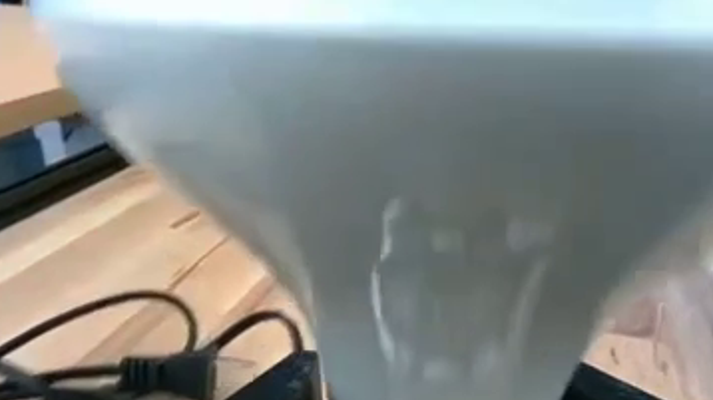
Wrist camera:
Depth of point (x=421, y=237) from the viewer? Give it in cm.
Roughly 6 centimeters.
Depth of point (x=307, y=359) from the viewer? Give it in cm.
Roughly 10 centimeters.
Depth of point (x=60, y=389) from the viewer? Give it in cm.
Roughly 24 centimeters.
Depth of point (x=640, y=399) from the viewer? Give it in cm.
Roughly 8 centimeters.
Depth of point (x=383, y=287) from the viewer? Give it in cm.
Roughly 7 centimeters.
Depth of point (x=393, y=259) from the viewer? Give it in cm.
Roughly 6 centimeters.
